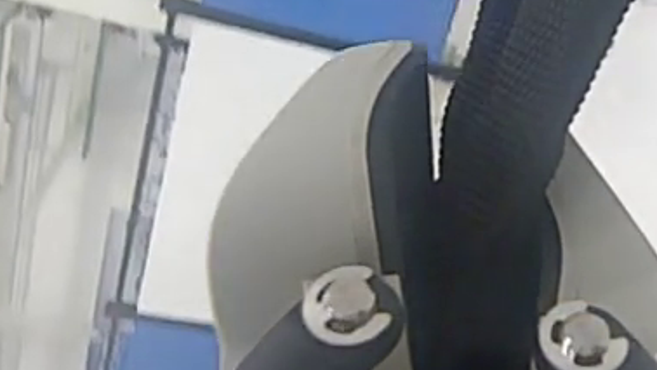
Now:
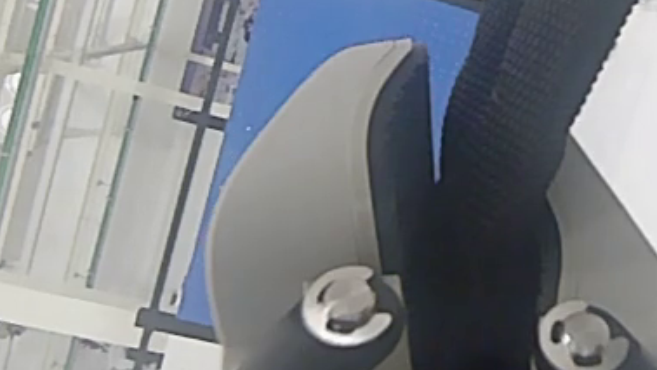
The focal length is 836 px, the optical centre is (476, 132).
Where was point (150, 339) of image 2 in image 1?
[175, 24]
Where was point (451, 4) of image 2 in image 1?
out of view
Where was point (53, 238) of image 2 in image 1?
out of view
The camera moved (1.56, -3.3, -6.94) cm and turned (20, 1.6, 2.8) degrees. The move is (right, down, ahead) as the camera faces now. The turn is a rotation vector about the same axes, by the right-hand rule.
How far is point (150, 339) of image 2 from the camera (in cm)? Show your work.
Match in image 1: (175, 24)
Lens distortion: small
Without the rotation = (175, 24) rotated by (-20, -1.6, -2.8) degrees = (144, 336)
Shift in x = 144 − 150 = -6 px, too small to triangulate
Estimated depth ≈ 303.6 cm
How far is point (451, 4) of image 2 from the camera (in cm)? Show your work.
Match in image 1: out of view, so can't triangulate
Estimated depth ≈ 309.4 cm
